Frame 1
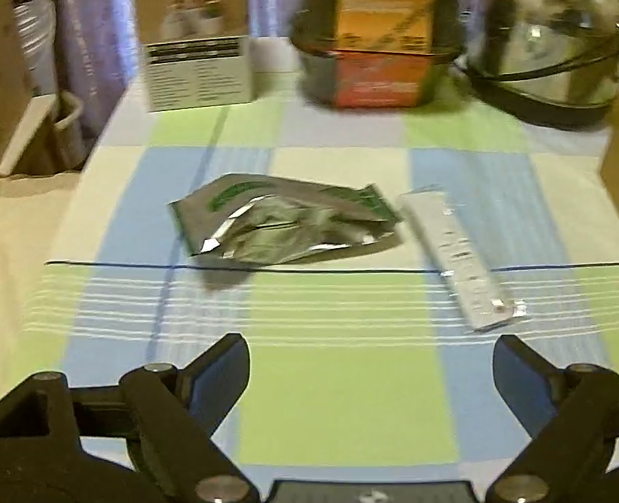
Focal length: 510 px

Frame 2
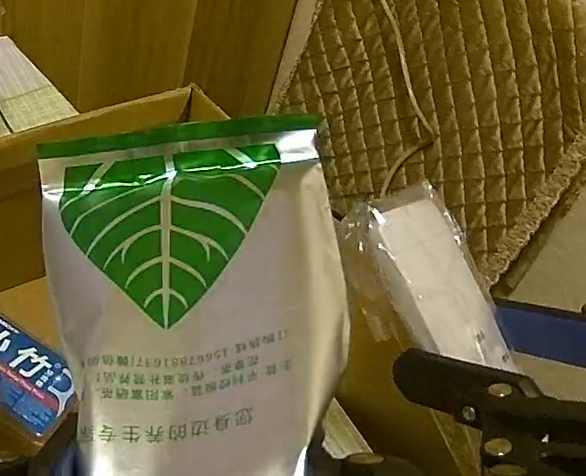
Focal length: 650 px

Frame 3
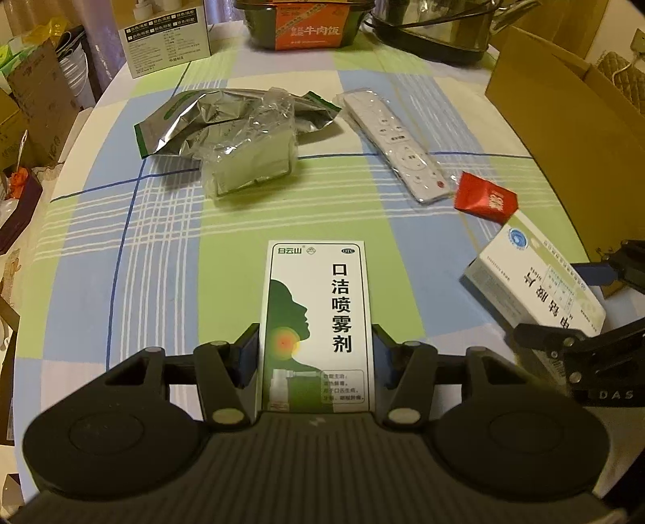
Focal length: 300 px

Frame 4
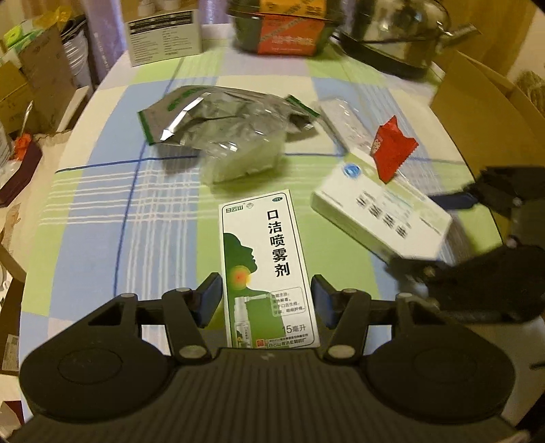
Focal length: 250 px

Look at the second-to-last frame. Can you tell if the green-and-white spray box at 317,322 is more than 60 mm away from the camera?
yes
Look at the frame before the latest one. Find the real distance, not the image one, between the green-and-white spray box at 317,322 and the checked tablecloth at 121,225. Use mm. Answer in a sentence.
distance from the green-and-white spray box at 317,322 to the checked tablecloth at 121,225 is roughly 192 mm
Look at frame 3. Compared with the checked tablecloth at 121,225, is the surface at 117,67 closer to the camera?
no
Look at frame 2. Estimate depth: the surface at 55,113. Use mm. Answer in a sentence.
The distance from the camera to the surface at 55,113 comes out to 556 mm.
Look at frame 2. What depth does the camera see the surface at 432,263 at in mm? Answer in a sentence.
From where the picture was taken, the surface at 432,263 is about 220 mm away.
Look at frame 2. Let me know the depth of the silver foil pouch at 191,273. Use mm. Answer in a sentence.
The silver foil pouch at 191,273 lies at roughly 108 mm from the camera.
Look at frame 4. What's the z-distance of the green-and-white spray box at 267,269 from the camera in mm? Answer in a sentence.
The distance from the camera to the green-and-white spray box at 267,269 comes out to 143 mm.
